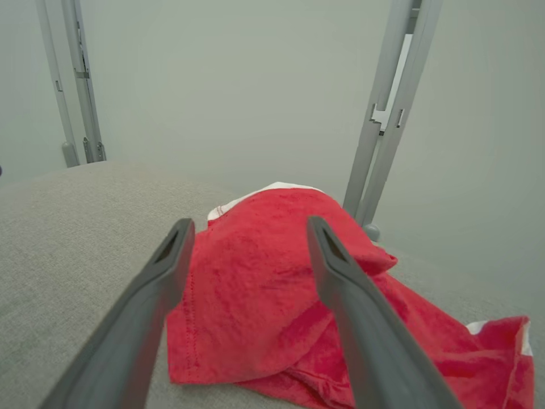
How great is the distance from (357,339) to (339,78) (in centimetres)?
64.6

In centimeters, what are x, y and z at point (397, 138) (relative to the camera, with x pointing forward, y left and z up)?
(60.9, -25.7, 13.5)

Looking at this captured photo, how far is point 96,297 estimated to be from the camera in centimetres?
24.4

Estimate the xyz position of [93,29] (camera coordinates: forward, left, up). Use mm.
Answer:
(884, 610, 603)

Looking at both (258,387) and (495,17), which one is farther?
(495,17)

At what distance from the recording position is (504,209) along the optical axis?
0.570 meters

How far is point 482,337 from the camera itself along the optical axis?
24.0 cm

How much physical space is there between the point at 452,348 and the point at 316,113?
55.3 centimetres

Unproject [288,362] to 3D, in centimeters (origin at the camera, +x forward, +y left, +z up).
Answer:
(18.3, -1.0, -10.2)

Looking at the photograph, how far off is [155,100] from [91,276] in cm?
76.7

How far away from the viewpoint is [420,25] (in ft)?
1.716

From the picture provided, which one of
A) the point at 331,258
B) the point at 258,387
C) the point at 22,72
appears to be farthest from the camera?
the point at 22,72

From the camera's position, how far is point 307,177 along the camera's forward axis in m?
0.746

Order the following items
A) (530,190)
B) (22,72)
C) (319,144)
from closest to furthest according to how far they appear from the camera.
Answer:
1. (530,190)
2. (319,144)
3. (22,72)

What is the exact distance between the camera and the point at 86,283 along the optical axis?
256mm

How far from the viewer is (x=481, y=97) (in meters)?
0.523

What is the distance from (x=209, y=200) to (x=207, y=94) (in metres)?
0.471

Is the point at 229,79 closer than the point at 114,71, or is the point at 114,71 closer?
the point at 229,79

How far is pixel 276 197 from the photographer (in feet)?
0.736

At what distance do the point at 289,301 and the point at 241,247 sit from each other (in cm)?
4.8

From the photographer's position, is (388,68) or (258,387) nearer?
(258,387)

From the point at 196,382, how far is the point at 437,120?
1.960 ft

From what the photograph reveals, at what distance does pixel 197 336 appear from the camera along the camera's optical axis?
189 millimetres
